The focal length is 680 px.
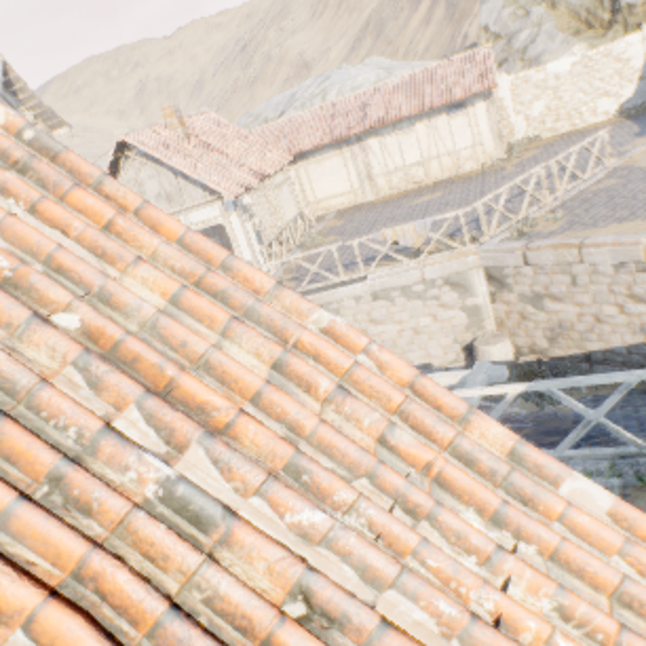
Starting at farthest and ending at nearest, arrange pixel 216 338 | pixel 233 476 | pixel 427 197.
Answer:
pixel 427 197, pixel 216 338, pixel 233 476

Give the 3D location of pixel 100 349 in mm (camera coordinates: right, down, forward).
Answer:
(-715, 90, 2105)

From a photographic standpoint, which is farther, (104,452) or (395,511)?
(395,511)

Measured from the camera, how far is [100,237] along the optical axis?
245cm

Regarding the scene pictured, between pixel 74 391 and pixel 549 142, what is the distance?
31077mm

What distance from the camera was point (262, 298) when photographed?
2678mm

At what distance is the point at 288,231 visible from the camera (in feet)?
83.3

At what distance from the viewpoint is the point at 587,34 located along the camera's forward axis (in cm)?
3276

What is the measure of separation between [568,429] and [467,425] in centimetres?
1360

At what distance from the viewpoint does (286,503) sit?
6.12 ft

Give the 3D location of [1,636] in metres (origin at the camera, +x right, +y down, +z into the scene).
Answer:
(-0.67, 0.65, 1.32)

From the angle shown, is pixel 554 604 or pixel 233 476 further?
pixel 554 604

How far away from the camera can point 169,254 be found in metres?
2.57

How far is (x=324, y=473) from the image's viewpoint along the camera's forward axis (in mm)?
2034

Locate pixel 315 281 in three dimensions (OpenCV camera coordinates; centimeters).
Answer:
(-30, -117, 2069)

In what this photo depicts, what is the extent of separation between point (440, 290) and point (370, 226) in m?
7.68

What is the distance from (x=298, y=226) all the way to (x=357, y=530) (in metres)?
25.0

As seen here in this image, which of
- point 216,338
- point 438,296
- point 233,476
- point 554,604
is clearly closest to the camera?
point 233,476

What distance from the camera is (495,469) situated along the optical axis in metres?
2.39

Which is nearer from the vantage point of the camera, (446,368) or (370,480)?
(370,480)

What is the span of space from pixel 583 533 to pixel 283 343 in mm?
1238

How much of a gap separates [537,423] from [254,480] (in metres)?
14.9

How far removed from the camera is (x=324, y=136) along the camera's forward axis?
3020cm
